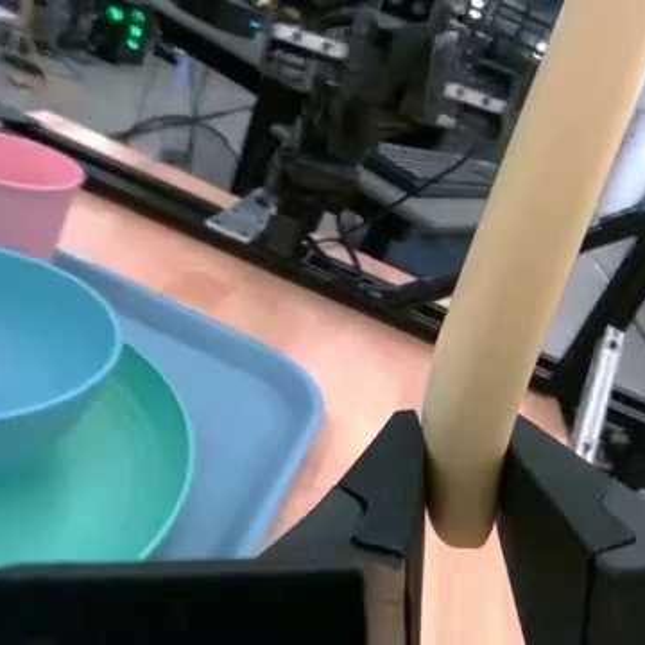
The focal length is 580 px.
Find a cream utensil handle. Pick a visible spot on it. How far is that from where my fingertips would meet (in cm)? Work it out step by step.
Where the fingertips would meet: pixel (450, 430), depth: about 11.0 cm
Cream utensil handle: pixel (601, 51), depth: about 7.5 cm
Forward = object depth - fingertip depth = 7.5 - 11.0 = -3.5 cm
Right of the fingertips: about 1.7 cm
Down from the fingertips: about -5.5 cm
Straight-line distance = sqrt(forward^2 + right^2 + down^2) = sqrt((-3.5)^2 + 1.7^2 + (-5.5)^2) = 6.7 cm
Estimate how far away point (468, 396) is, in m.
0.085
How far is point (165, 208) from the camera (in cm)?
62.5
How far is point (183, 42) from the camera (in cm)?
106.6
